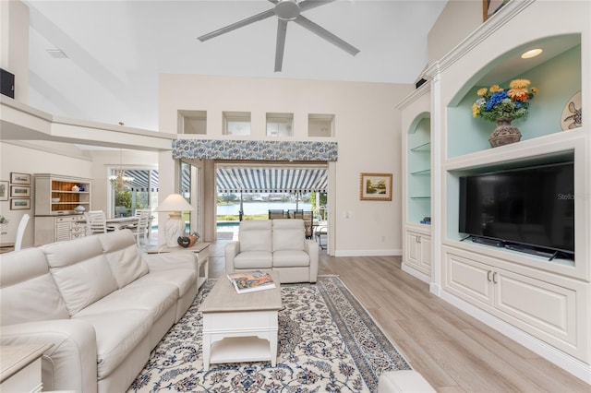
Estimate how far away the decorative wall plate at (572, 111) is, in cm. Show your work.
Edge pixels: (576, 92), (576, 128)
Actual span ≈ 33.1 cm
Apparent span = 128 − 92 = 36 px
Focal length ≈ 240 px
Distance from the camera = focal length × actual span ÷ apparent span = 240 × 33.1 ÷ 36 = 220.7 cm
